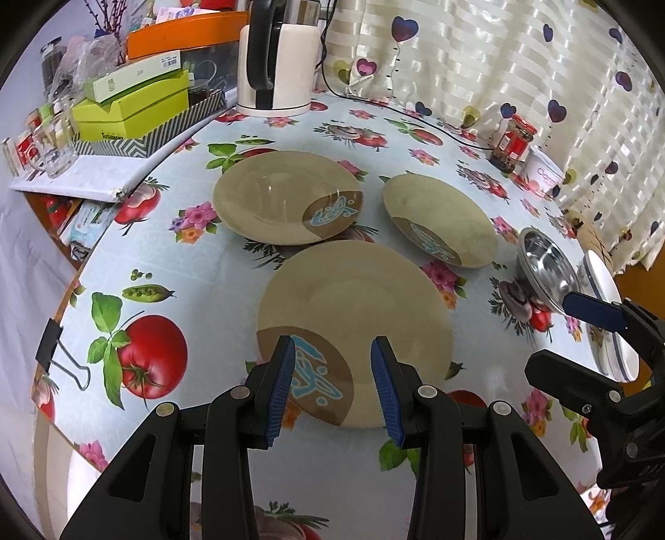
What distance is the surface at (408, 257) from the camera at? 239 millimetres
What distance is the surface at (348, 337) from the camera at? 183 millimetres
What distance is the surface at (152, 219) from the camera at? 217 millimetres
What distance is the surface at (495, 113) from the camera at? 419 millimetres
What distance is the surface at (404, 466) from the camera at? 138 millimetres
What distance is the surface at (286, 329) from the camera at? 173 millimetres
